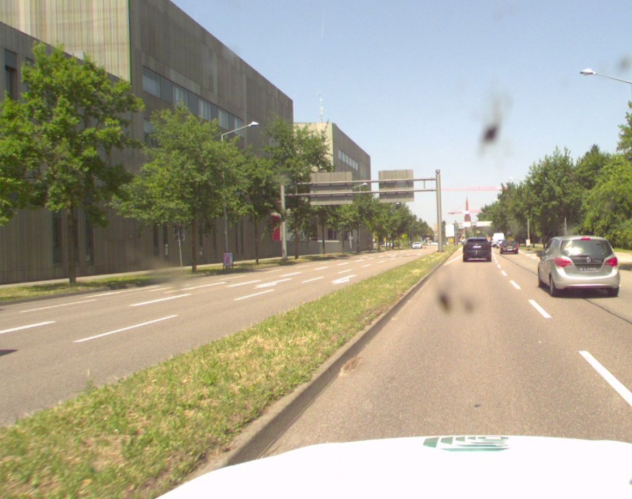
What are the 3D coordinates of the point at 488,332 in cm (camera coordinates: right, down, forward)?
(280, 134, 818)

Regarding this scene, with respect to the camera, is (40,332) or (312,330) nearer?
(312,330)

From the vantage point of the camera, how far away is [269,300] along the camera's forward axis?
49.3 ft

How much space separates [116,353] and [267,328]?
2073mm

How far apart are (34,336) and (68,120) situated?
1547cm

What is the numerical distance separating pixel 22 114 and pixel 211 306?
16246mm

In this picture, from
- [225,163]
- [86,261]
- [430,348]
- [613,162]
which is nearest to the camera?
[430,348]

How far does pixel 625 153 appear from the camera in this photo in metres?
65.7

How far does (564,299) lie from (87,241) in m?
33.3

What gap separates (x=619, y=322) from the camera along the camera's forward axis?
820 cm

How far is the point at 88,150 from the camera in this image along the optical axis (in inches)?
975

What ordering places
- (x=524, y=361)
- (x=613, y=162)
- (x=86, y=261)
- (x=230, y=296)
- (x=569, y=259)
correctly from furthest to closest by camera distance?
(x=613, y=162)
(x=86, y=261)
(x=230, y=296)
(x=569, y=259)
(x=524, y=361)

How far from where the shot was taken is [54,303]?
2041 cm

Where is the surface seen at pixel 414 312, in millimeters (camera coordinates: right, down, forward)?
(2111, 1297, 10916)

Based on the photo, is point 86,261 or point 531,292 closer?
point 531,292

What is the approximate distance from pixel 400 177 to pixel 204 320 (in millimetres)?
39838

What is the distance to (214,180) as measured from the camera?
34.1m

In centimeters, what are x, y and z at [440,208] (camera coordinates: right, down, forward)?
(1174, -370, 4790)

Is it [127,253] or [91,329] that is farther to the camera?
[127,253]

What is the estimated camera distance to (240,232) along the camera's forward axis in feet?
196

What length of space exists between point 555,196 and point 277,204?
24.8 m

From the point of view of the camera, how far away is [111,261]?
4035cm

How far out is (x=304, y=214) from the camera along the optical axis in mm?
58037
